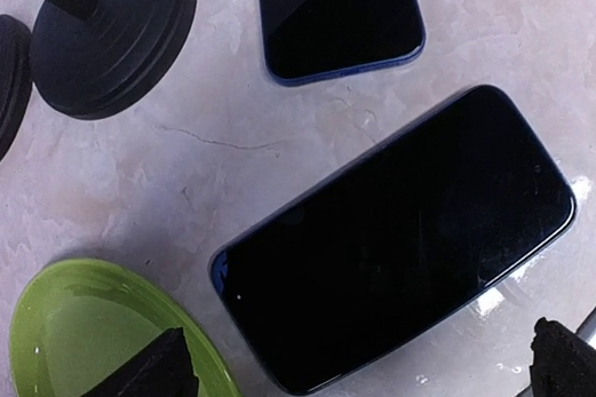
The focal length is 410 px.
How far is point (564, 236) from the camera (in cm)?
15.7
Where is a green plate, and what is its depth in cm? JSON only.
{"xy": [81, 347], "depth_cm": 15.6}
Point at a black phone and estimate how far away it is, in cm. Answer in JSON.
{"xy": [396, 237], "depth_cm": 15.5}
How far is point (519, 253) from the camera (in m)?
0.149
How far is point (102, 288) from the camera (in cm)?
15.6
